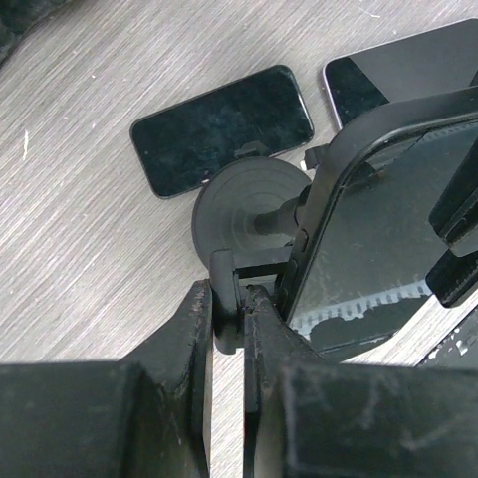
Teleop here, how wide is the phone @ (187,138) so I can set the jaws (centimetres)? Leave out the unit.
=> 6.1
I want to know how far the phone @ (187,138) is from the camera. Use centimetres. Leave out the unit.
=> 36.4
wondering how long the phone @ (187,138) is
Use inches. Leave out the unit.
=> 5.7
